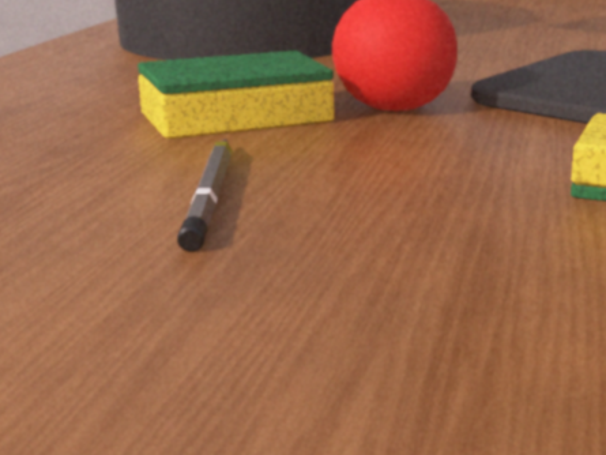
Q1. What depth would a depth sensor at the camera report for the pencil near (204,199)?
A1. ~403 mm

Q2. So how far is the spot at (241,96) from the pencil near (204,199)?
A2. ~139 mm

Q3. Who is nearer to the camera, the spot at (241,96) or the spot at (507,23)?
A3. The spot at (241,96)

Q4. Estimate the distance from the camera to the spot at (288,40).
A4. ~715 mm

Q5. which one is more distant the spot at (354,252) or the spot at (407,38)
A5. The spot at (407,38)

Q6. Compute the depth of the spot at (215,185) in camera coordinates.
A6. ~426 mm

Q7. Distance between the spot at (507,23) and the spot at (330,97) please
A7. ~384 mm

